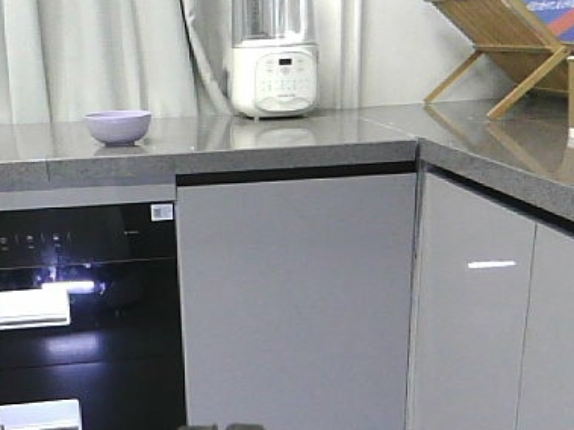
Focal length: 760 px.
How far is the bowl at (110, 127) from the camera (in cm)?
143.0
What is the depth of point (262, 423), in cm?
157.5
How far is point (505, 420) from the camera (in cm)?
114.9
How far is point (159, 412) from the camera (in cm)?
154.5
